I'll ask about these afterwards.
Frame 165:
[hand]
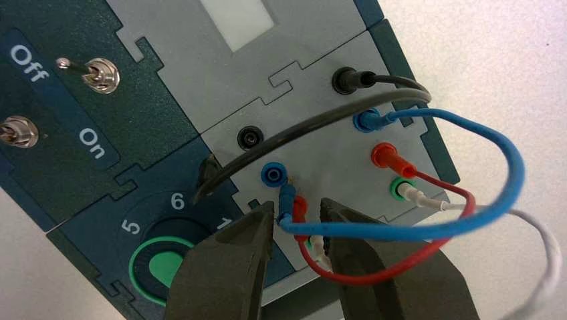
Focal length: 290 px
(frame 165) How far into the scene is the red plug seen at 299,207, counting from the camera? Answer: Depth: 15.6 cm.
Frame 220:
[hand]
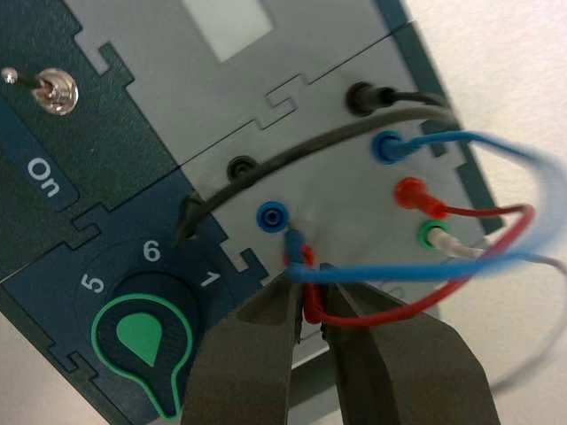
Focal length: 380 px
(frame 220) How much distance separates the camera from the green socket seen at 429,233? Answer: 16.6 cm.
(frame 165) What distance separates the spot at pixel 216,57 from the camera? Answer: Estimated at 14.0 cm.
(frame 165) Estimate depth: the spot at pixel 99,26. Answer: About 13.5 cm.
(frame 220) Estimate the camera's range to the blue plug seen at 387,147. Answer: Around 15.4 cm.
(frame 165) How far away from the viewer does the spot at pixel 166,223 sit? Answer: 15.5 cm.
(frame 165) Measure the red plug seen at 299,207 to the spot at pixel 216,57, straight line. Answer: Approximately 8.9 cm.
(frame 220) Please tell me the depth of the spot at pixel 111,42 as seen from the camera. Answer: Approximately 14.4 cm.
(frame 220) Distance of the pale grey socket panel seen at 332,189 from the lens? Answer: Approximately 16.2 cm.
